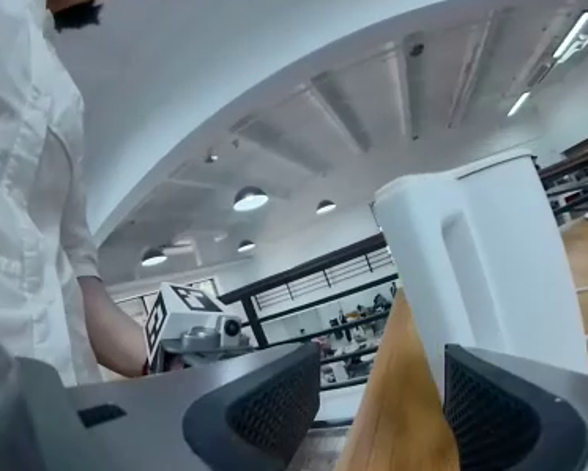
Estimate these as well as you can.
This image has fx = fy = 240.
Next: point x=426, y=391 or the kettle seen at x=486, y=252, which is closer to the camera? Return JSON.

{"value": "kettle seen at x=486, y=252"}

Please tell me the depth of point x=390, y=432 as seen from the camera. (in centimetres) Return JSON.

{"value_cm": 21}

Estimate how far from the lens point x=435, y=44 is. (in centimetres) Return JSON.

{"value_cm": 242}

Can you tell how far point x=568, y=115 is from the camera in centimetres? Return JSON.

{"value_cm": 253}

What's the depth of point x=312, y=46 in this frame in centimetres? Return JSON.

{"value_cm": 122}

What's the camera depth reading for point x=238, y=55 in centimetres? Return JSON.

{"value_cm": 148}

